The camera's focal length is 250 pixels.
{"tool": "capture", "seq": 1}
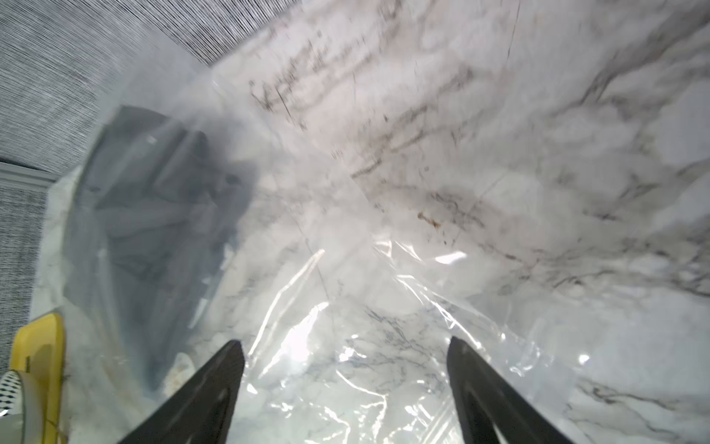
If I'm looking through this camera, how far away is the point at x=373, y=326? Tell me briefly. About 19.9 cm.
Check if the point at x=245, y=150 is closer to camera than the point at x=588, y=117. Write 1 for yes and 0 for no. 0
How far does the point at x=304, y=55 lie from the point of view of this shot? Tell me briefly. 27.9 cm or so.
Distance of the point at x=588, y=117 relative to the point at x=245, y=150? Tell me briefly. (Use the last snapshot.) 30.8 cm
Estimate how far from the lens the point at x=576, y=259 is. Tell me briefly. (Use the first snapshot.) It's roughly 15.0 cm from the lens.
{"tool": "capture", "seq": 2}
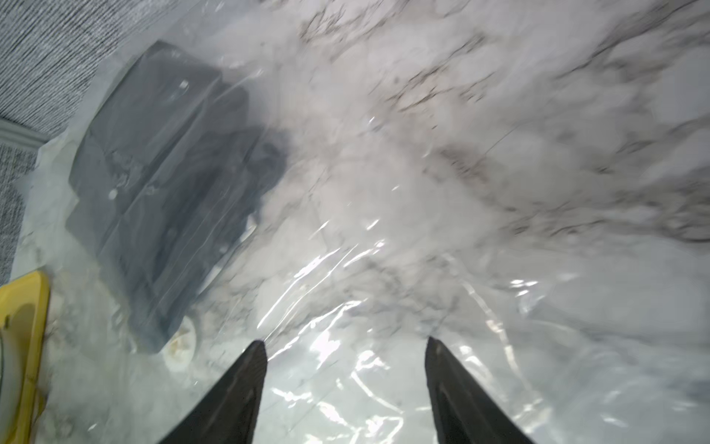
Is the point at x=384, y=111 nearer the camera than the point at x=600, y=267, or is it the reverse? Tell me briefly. That's the point at x=600, y=267.
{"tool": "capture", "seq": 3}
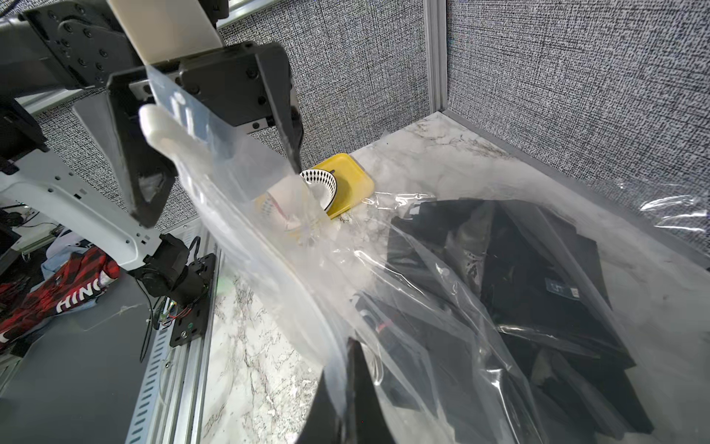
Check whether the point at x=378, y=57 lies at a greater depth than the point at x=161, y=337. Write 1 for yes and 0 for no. 1
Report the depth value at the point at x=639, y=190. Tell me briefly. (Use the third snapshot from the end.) Somewhere near 14.3 cm.
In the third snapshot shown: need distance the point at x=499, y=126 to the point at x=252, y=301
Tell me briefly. I'd say 66.2 cm.
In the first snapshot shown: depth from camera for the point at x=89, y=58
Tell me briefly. It's 35.2 cm away.
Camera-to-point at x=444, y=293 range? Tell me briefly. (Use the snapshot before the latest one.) It's 18.5 cm away.
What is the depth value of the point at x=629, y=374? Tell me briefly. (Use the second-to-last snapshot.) Approximately 14.0 cm.
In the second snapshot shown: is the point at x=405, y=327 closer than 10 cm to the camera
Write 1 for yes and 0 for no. 0
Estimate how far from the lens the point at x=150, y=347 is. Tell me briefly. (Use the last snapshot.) Around 49.8 cm.
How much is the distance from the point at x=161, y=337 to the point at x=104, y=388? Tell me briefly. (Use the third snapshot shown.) It comes to 11.3 cm.
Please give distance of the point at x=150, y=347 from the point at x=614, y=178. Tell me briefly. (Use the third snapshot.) Around 87.0 cm, point to point.
